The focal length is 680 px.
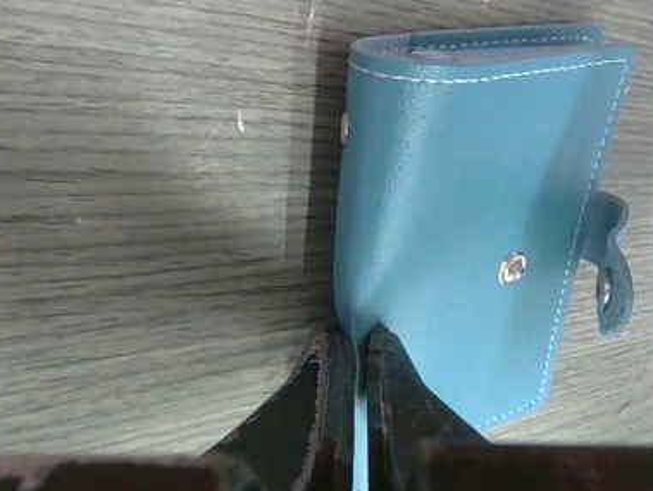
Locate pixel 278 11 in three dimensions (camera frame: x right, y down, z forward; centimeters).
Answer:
(-0.8, -4.1, 12.1)

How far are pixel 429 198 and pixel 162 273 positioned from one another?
0.173ft

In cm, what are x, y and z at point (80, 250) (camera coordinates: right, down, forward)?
(-4.2, 0.1, 11.9)

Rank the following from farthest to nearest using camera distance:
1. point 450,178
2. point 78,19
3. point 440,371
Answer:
point 440,371, point 450,178, point 78,19

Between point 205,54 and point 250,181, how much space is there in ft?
0.084

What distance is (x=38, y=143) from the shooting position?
10.9 cm

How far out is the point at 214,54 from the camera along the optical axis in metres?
0.118

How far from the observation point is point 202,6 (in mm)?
114

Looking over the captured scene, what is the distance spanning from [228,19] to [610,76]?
84 millimetres

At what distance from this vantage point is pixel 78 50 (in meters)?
0.107

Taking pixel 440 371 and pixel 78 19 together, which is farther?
pixel 440 371

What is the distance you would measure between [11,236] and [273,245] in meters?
0.049

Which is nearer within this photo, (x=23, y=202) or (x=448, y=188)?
(x=23, y=202)

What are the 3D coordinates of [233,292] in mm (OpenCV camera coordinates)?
(-19, 10, 140)

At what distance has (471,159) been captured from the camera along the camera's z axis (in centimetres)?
13.2

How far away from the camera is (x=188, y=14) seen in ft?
0.371

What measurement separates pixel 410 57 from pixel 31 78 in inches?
2.41

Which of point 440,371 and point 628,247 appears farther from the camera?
point 628,247

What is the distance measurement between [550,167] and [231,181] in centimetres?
7.1

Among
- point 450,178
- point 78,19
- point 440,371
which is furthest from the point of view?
point 440,371

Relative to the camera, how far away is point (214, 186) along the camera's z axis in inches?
5.04

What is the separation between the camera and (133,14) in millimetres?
109

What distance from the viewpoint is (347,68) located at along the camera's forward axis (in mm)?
133
